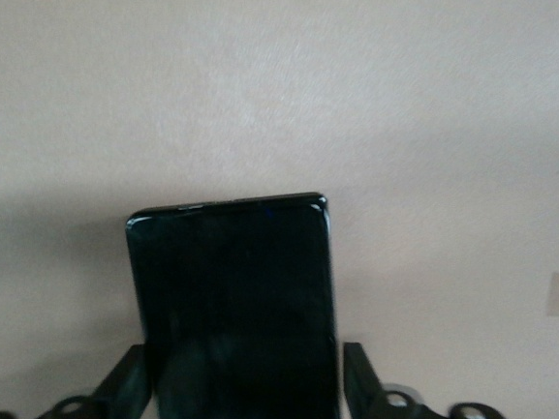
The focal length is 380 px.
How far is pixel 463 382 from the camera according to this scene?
0.185 meters

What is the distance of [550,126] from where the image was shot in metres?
0.179

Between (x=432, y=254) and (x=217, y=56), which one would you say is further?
(x=432, y=254)

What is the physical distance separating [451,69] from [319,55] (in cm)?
6.1

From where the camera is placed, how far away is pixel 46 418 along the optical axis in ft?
0.336

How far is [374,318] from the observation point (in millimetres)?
170

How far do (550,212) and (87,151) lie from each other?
211mm

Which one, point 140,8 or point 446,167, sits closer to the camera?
point 140,8

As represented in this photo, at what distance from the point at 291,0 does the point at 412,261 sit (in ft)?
0.400

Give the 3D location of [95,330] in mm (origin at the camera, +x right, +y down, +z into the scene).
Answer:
(-72, 48, 145)

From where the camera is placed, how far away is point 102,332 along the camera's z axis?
0.145 m

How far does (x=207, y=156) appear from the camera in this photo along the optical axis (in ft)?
0.482

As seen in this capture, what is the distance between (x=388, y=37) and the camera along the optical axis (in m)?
0.157

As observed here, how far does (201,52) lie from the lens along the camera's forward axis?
0.142 metres

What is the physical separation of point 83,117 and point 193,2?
0.059 m

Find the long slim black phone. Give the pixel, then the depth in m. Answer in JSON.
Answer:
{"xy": [236, 306], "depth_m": 0.136}

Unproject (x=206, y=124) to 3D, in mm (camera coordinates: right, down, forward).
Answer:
(-28, -33, 145)

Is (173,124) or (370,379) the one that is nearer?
(370,379)
